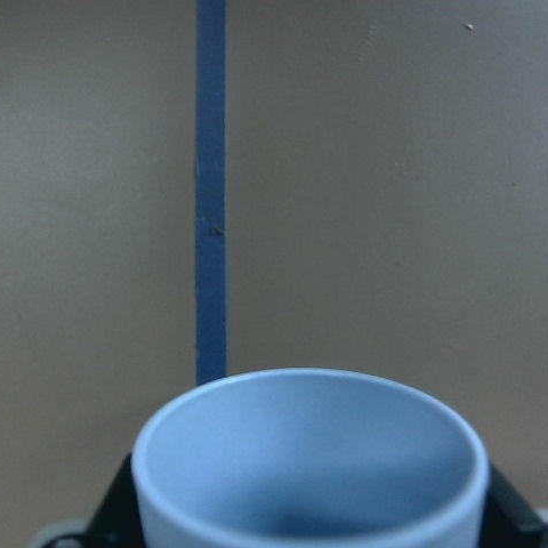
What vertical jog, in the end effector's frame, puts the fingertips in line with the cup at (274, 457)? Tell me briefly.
Offset is 1.0 cm up.
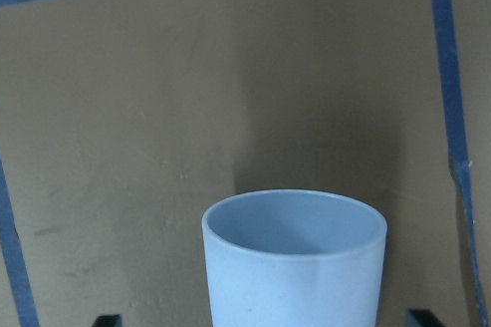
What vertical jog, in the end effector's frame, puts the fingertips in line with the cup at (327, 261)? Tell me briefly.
Offset is 1.9 cm up.
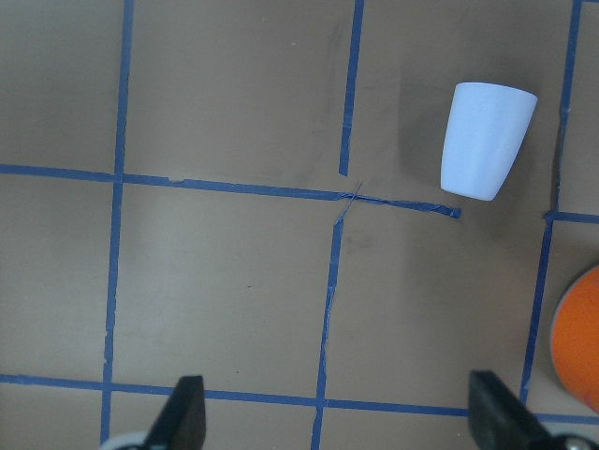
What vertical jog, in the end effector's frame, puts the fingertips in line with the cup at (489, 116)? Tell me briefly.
Offset is 13.4 cm up.
